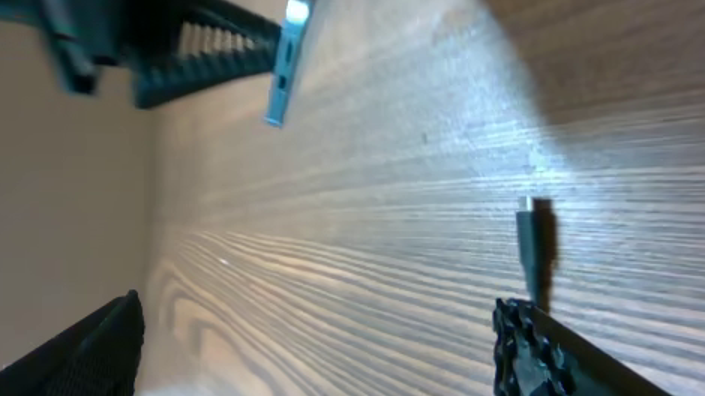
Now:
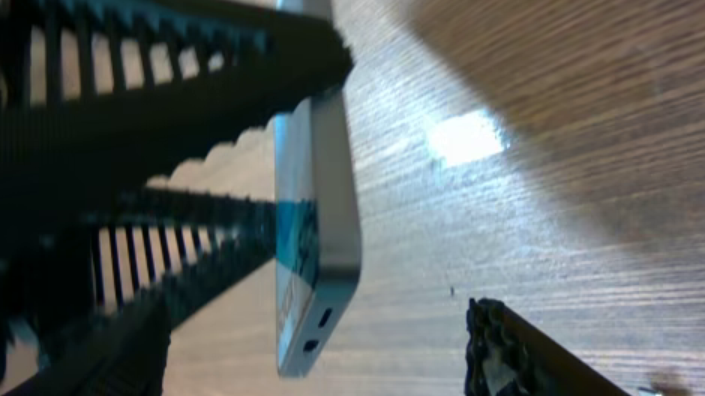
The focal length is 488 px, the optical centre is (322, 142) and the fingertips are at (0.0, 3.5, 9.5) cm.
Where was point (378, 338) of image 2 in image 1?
[366, 178]
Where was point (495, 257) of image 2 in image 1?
[458, 110]
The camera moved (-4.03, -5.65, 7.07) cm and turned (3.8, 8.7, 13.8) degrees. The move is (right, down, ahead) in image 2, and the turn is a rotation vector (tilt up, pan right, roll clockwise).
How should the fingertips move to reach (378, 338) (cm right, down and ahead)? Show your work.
In image 1: (366, 178)
Lens distortion: small
Without the rotation = (366, 178) rotated by (-3.8, -8.7, -13.8) degrees = (304, 208)
Parallax in y = 208 - 338 = -130 px
Pixels from centre = 208 - 142 = 66 px
Depth = (focal length * move down - pixels from centre * move ahead) / parallax = (488 * (-5.65) - 66 * 7.07) / (-130) = (-2757.2 - 466.62) / (-130) = -3223.82 / (-130) = 24.8 cm
Right of the camera = (x - centre x) * depth / focal length = (378 - 322) * 24.8 / 488 = 2.8 cm
Down from the camera = (y - centre y) * depth / focal length = (338 - 142) * 24.8 / 488 = 10.0 cm
Offset = (right, down, depth) - fingertips = (2.8, 10.0, 24.8) - (0.0, 3.5, 9.5) = (2.8, 6.5, 15.3) cm
Between the fingers? no
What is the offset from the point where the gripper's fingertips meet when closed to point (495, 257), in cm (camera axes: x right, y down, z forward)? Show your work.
In image 1: (458, 110)
Lens distortion: small
Without the rotation = (458, 110) rotated by (-3.8, -8.7, -13.8) degrees = (374, 121)
Parallax in y = 121 - 257 = -136 px
Pixels from centre = 121 - 142 = -21 px
Depth = (focal length * move down - pixels from centre * move ahead) / parallax = (488 * (-5.65) - (-21) * 7.07) / (-136) = (-2757.2 - (-148.47)) / (-136) = -2608.73 / (-136) = 19.2 cm
Right of the camera = (x - centre x) * depth / focal length = (495 - 322) * 19.2 / 488 = 6.8 cm
Down from the camera = (y - centre y) * depth / focal length = (257 - 142) * 19.2 / 488 = 4.5 cm
Offset = (right, down, depth) - fingertips = (6.8, 4.5, 19.2) - (0.0, 3.5, 9.5) = (6.8, 1.0, 9.7) cm
Between the fingers? no
